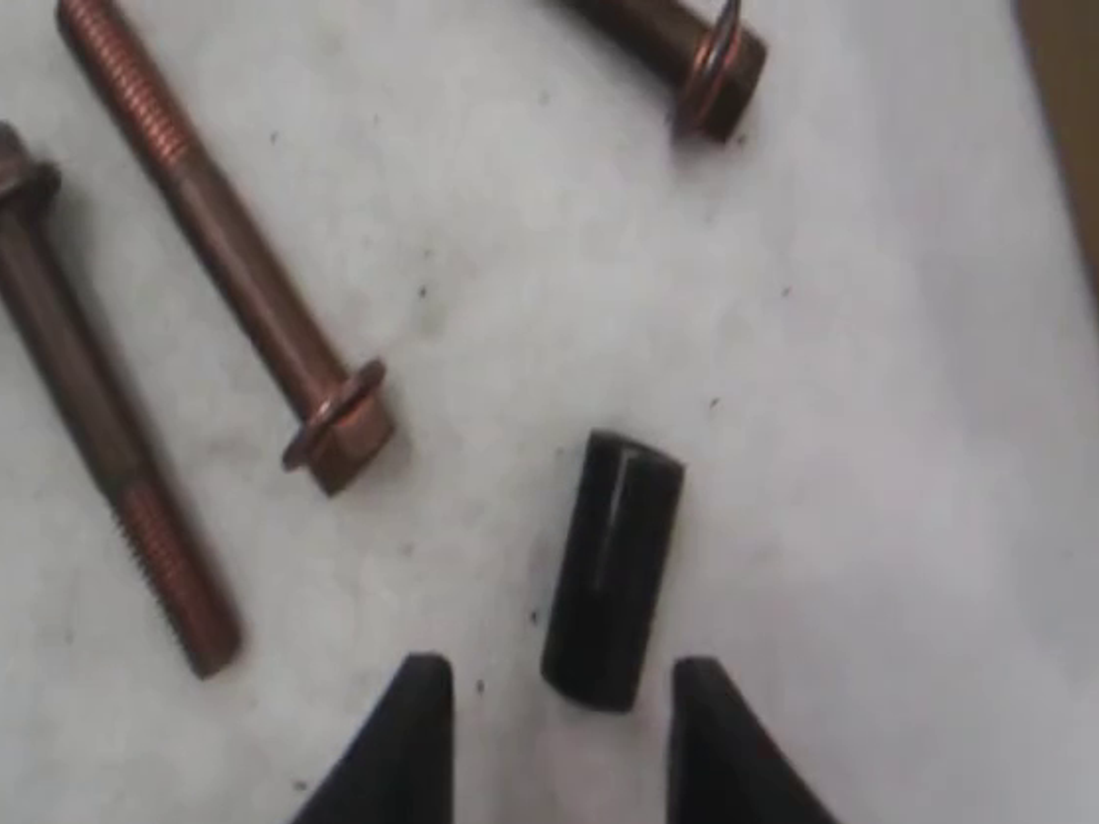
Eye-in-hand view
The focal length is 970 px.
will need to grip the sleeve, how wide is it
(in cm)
1.6

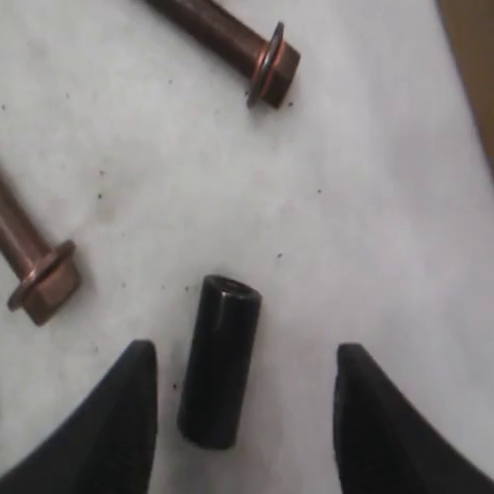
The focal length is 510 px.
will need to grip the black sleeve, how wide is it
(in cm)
1.6

